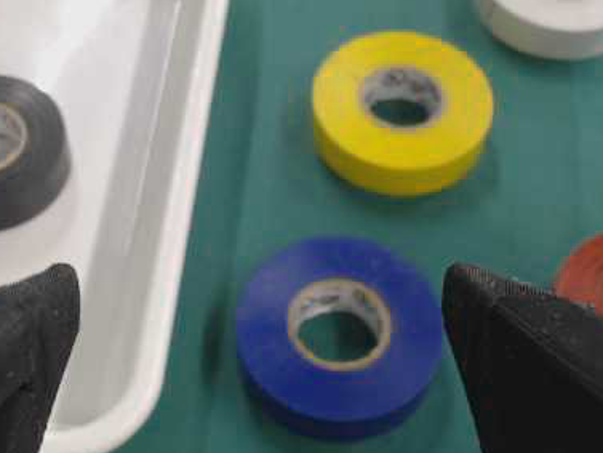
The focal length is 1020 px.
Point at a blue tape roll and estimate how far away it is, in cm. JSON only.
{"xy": [360, 399], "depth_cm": 34.7}
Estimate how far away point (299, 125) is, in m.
0.439
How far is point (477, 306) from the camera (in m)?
0.142
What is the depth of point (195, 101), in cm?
39.2
